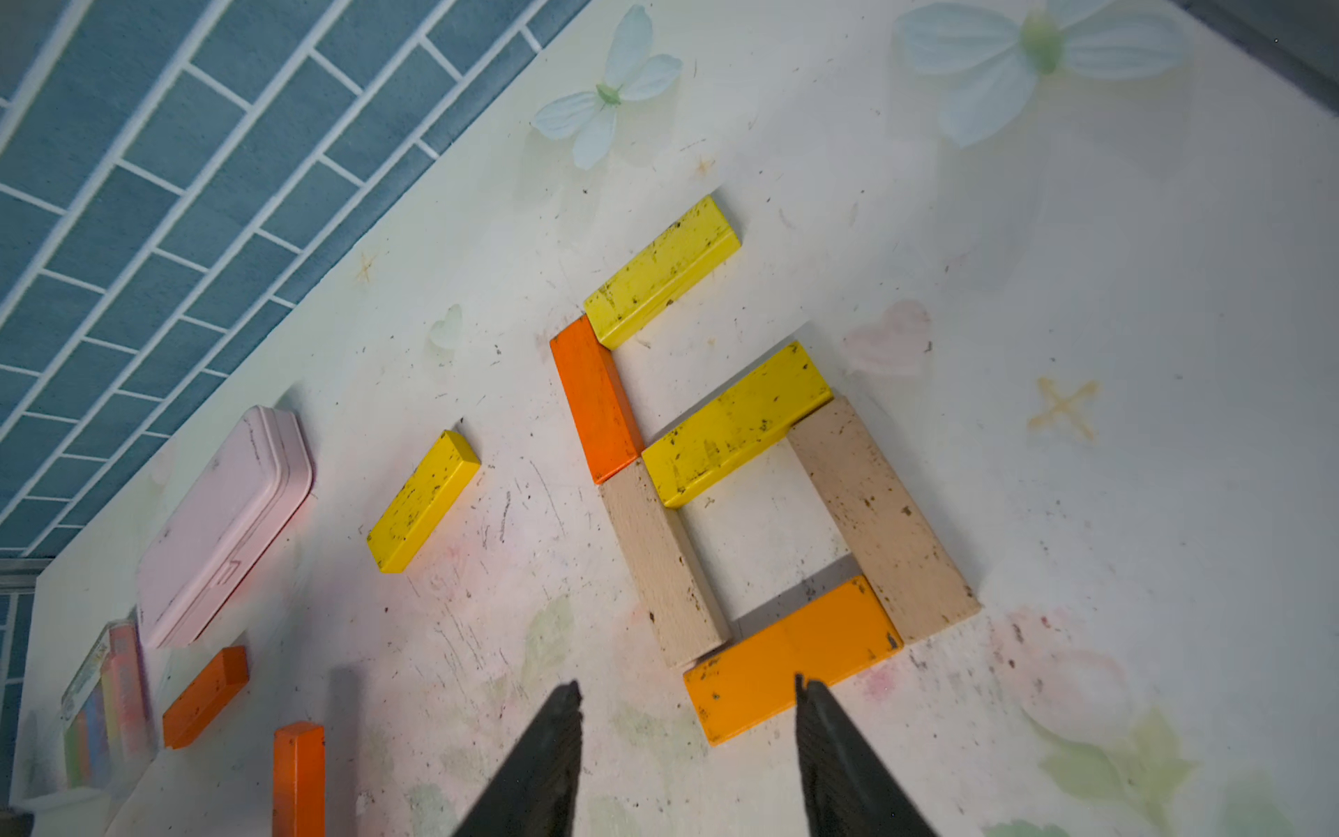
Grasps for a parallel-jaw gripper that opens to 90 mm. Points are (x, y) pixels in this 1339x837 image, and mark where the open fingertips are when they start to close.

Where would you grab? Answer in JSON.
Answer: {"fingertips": [[683, 415], [741, 487]]}

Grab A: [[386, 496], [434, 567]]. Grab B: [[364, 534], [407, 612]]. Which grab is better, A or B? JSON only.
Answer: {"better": "A", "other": "slips"}

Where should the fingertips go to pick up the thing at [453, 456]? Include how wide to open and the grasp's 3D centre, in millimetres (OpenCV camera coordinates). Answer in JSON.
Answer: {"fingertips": [[407, 469], [449, 542]], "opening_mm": 69, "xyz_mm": [-166, 44, 314]}

